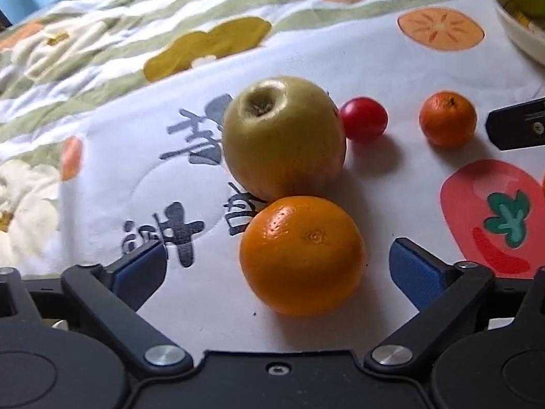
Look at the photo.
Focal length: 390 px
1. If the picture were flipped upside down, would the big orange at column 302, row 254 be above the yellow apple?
Yes
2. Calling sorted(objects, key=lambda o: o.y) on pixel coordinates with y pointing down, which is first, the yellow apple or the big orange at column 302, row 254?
The yellow apple
